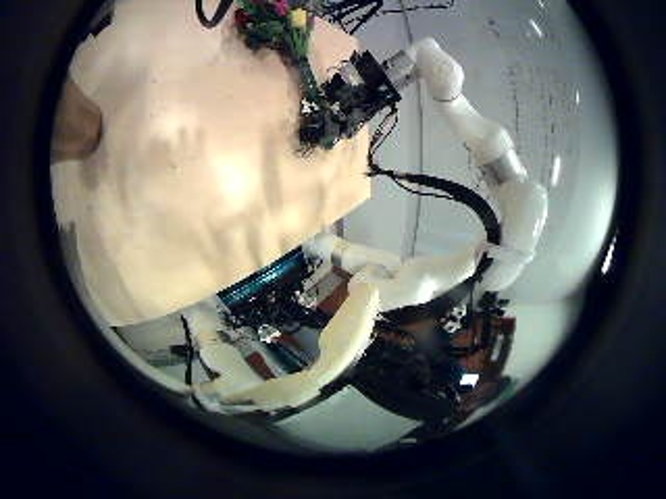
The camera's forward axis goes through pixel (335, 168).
1. In this image, is the spot at pixel (234,121) over 40 cm away from the camera? Reply YES or NO.
NO
2. In this image, is the spot at pixel (304,30) over 49 cm away from the camera? Reply YES or NO.
NO
3. In this image, is the spot at pixel (336,213) over 100 cm away from the camera? Reply YES or NO.
NO
4. In this image, is the spot at pixel (288,100) over 70 cm away from the camera? Reply YES or NO.
NO
5. In this image, is the spot at pixel (254,163) over 20 cm away from the camera? Reply YES or NO.
YES
